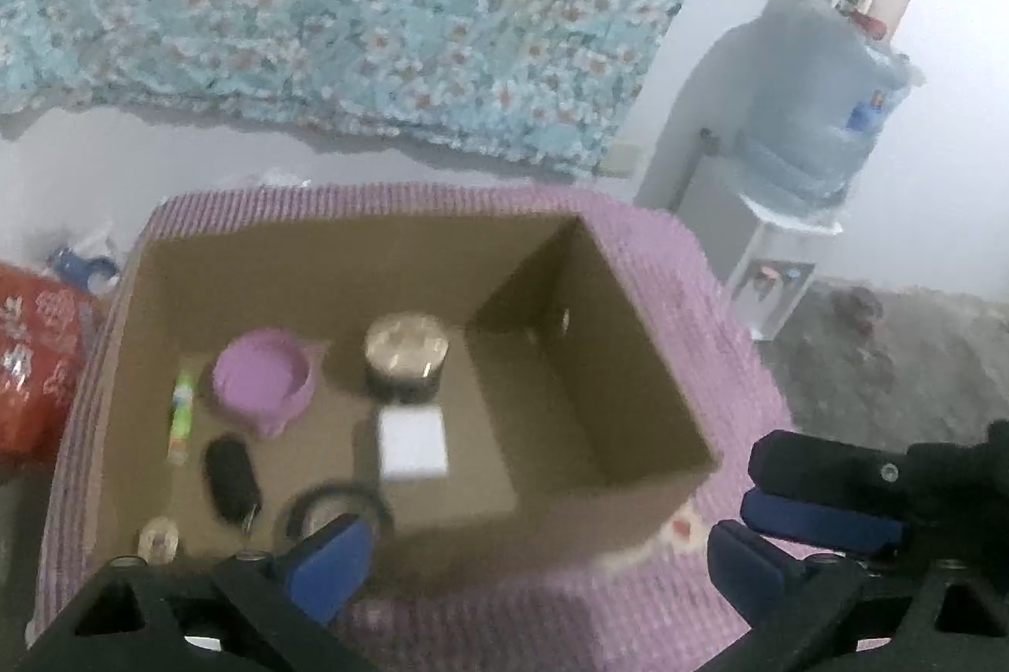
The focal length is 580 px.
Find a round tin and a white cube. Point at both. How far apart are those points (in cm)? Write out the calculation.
Round tin: pixel (407, 352), depth ≈ 36.2 cm
White cube: pixel (415, 448), depth ≈ 33.8 cm
Difference across the image ≈ 6.0 cm
Depth difference = 36.2 - 33.8 = 2.4 cm
Distance = √(difference across the image² + depth difference²) = √(6.0² + 2.4²) = 6.5 cm
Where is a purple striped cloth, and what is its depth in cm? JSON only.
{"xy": [538, 622], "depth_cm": 31.5}
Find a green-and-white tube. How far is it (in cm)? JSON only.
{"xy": [181, 418], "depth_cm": 32.1}
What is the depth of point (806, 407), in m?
1.21
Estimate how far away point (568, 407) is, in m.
0.42
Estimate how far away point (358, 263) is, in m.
0.36
